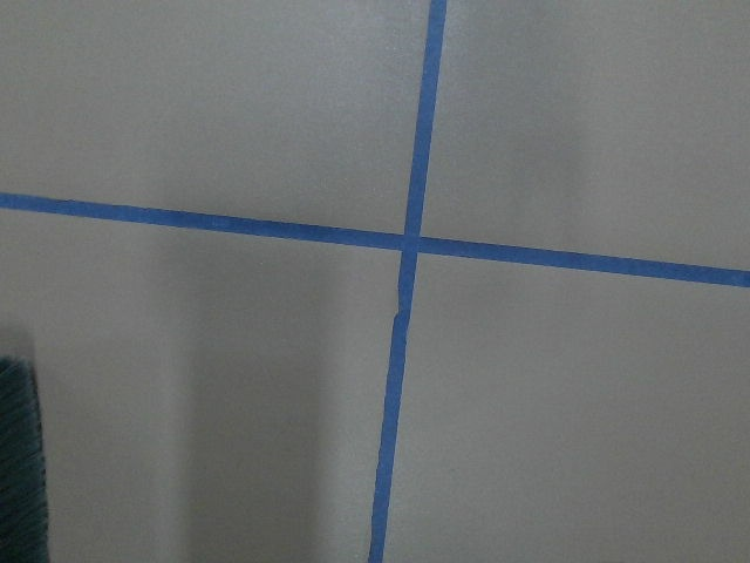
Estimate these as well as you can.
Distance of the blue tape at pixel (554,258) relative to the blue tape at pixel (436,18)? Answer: My estimate is 0.163 m.
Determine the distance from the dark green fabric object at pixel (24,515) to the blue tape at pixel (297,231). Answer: I get 0.252 m.
